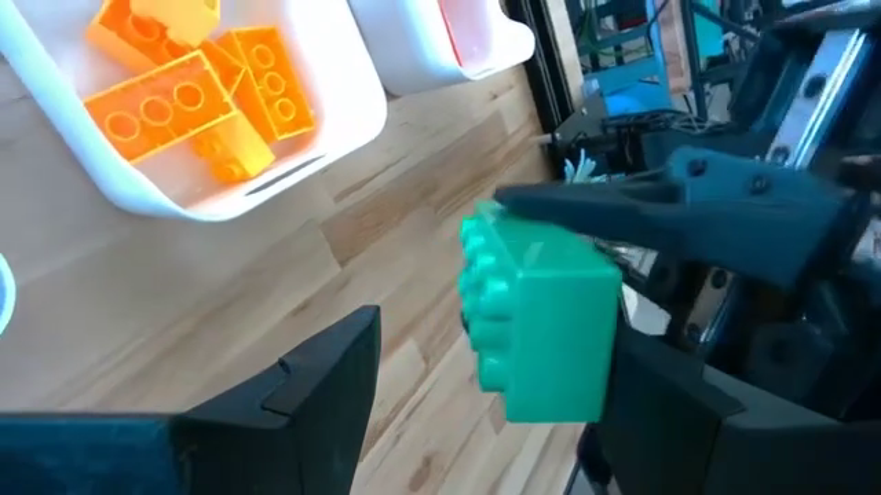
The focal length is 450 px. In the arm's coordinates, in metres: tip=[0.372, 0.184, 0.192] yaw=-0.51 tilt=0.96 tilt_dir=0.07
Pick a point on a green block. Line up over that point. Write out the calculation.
Green block: at (540, 282)
Going straight down, the gripper lands at: (172, 316)
Error right in the picture ≈ -0.018 m (as if seen from straight overhead; perspective puts the point's pixel right of the landing spot)
Error up in the picture ≈ 0.009 m
Picture right, in the arm's axes = (cos(yaw), sin(yaw)) = (cos(-0.51), sin(-0.51)) = (0.873, -0.488)
Picture up, in the arm's axes = (-sin(yaw), cos(yaw)) = (0.488, 0.873)
Move = error right × picture right + error up × picture up = -0.018 × (0.873, -0.488) + 0.009 × (0.488, 0.873) = (-0.011, 0.017) m
New position = tip + move = (0.372, 0.184) + (-0.011, 0.017) = (0.361, 0.201) m
Length of the move = √((-0.011)² + 0.017²) = 0.02025 m
Already lined up (within 0.02 m)? 0.02025 ≥ 0.02, so no
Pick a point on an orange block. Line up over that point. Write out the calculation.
Orange block: at (157, 109)
Going straight down, the gripper lands at: (172, 316)
Error right in the picture ≈ -0.026 m
Error up in the picture ≈ 0.099 m
Picture right, in the arm's axes = (cos(yaw), sin(yaw)) = (cos(-0.51), sin(-0.51)) = (0.873, -0.488)
Picture up, in the arm's axes = (-sin(yaw), cos(yaw)) = (0.488, 0.873)
Move = error right × picture right + error up × picture up = -0.026 × (0.873, -0.488) + 0.099 × (0.488, 0.873) = (0.026, 0.099) m
New position = tip + move = (0.372, 0.184) + (0.026, 0.099) = (0.398, 0.283) m
Length of the move = √(0.026² + 0.099²) = 0.102 m
Already lined up (within 0.02 m)? 0.102 ≥ 0.02, so no
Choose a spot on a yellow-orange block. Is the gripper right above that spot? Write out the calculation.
Yellow-orange block: at (230, 145)
Going straight down, the gripper lands at: (172, 316)
Error right in the picture ≈ 0.011 m
Error up in the picture ≈ 0.092 m
Picture right, in the arm's axes = (cos(yaw), sin(yaw)) = (cos(-0.51), sin(-0.51)) = (0.873, -0.488)
Picture up, in the arm's axes = (-sin(yaw), cos(yaw)) = (0.488, 0.873)
Move = error right × picture right + error up × picture up = 0.011 × (0.873, -0.488) + 0.092 × (0.488, 0.873) = (0.054, 0.075) m
New position = tip + move = (0.372, 0.184) + (0.054, 0.075) = (0.426, 0.259) m
Length of the move = √(0.054² + 0.075²) = 0.092 m
Lined up (within 0.02 m)? 0.092 ≥ 0.02, so no
